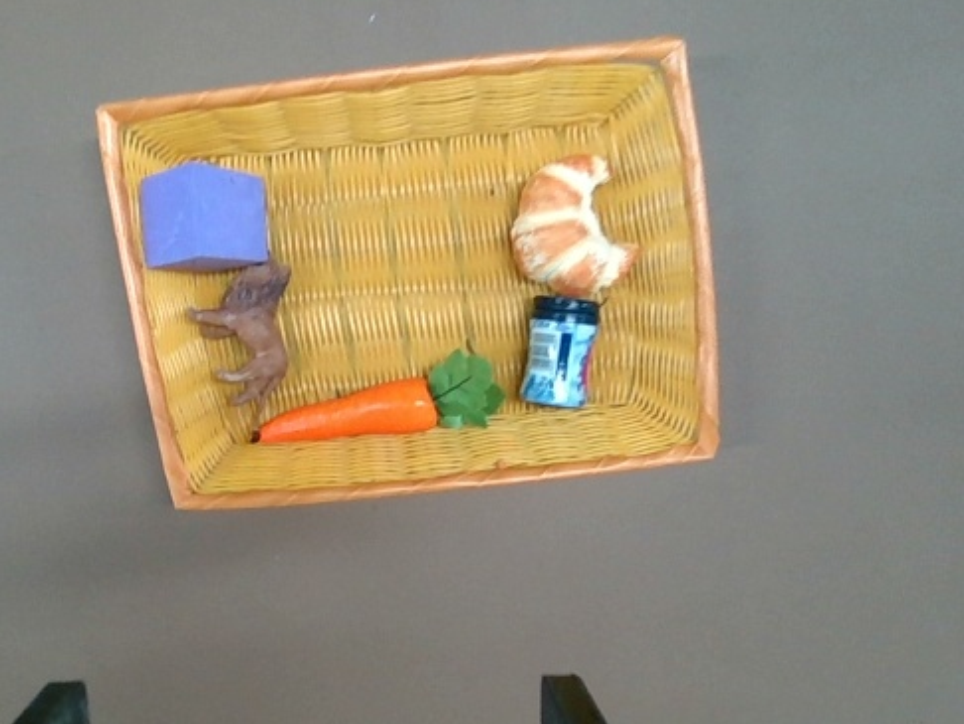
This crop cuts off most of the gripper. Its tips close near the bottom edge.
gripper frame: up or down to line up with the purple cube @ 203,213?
up
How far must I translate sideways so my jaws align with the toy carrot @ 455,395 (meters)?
0.078 to the right
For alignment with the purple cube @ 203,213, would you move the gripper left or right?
left
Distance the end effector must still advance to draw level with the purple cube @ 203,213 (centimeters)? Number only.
34.9
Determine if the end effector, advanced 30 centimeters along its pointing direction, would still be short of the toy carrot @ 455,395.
yes
